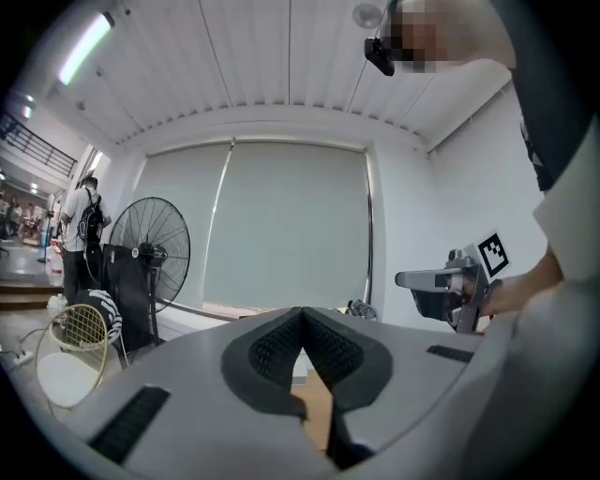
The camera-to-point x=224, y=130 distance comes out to 4.5 ft.
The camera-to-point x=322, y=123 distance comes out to 4.4 ft.
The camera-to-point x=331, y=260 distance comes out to 4.5 ft.
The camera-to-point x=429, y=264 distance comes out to 3.9 ft.
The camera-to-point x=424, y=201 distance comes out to 4.3 ft.
